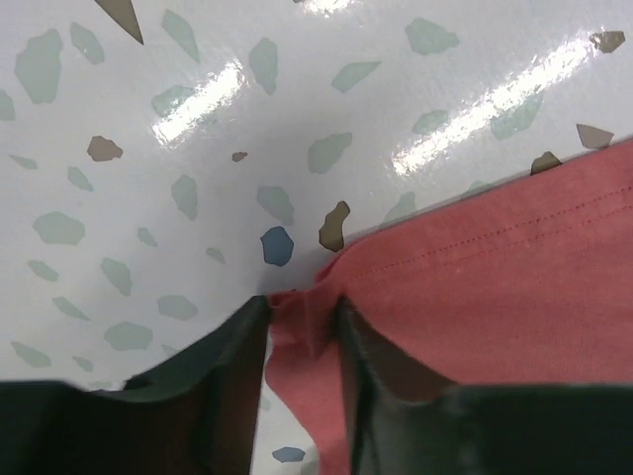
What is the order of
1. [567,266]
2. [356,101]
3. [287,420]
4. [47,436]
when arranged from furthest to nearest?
[287,420] → [567,266] → [356,101] → [47,436]

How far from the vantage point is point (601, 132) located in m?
0.12

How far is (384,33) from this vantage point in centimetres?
11.1

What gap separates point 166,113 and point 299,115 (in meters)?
0.04

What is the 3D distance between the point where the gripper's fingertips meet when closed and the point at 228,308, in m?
0.03

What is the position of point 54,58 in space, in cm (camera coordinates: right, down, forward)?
(-8.0, -5.4, 11.3)

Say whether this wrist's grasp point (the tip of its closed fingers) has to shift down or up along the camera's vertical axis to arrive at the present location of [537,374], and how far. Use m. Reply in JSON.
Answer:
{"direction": "down", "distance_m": 0.034}

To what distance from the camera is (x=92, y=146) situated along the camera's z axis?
0.12m

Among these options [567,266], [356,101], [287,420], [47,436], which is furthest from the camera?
[287,420]

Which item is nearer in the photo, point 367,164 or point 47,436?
point 47,436

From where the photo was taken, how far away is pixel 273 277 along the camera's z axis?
146 millimetres

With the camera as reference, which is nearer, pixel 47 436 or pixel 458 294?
pixel 47 436

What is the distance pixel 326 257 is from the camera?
0.468 ft

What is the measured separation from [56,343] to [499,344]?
18.4 cm

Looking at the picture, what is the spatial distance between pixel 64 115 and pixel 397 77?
104mm

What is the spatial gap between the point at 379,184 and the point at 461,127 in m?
0.03

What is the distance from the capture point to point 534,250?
0.14 m

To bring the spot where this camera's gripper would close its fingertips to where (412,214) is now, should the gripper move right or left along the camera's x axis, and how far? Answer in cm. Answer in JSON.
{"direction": "right", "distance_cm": 4.0}

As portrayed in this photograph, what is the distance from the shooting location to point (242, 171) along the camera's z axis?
0.13 meters

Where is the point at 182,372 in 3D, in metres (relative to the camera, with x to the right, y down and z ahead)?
(-0.028, 0.026, 0.076)

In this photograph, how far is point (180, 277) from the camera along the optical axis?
14.5 cm

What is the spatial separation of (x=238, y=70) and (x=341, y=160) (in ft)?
0.14

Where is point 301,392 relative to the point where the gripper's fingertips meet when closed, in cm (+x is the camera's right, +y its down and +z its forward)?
(-0.1, 3.7, 0.7)

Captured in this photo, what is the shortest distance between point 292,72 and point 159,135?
4.7 cm

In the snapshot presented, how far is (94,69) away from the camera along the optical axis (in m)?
0.12

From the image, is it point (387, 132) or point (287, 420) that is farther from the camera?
point (287, 420)

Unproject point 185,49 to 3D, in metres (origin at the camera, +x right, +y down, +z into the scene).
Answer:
(-0.041, -0.056, 0.113)
